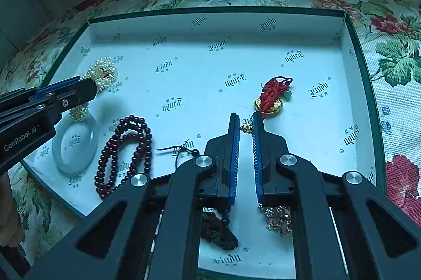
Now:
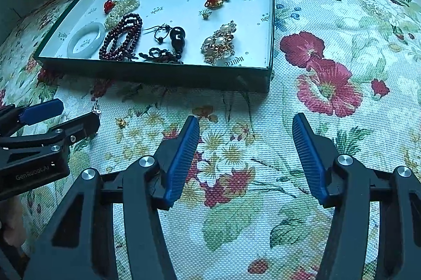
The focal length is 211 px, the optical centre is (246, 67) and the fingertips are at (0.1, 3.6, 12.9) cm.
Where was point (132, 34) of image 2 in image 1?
[139, 155]
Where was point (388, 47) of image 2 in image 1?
out of view
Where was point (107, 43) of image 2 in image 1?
[104, 163]
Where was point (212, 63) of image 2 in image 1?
[279, 230]
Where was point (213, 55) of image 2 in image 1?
[280, 218]
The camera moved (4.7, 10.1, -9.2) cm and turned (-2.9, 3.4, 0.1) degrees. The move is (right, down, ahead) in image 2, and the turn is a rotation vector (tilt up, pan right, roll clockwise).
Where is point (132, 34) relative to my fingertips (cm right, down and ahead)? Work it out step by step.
Match in image 1: (139, 155)
Lens distortion: too large to triangulate
Estimated depth ~ 22.0 cm
Right of the camera ~ -13.5 cm
Down from the camera ~ -3.9 cm
Offset = (right, down, depth) - fingertips = (-13.5, -3.9, 22.0) - (0.1, 3.6, 12.9) = (-13.6, -7.5, 9.1) cm
Between the fingers? no
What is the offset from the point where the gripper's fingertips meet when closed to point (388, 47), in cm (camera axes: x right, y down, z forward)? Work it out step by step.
Match in image 1: out of view, so can't triangulate
Estimated depth ~ 20.5 cm
Right of the camera ~ 16.5 cm
Down from the camera ~ -2.3 cm
Offset = (right, down, depth) - fingertips = (16.5, -2.3, 20.5) - (0.1, 3.6, 12.9) = (16.4, -5.9, 7.6) cm
Between the fingers? no
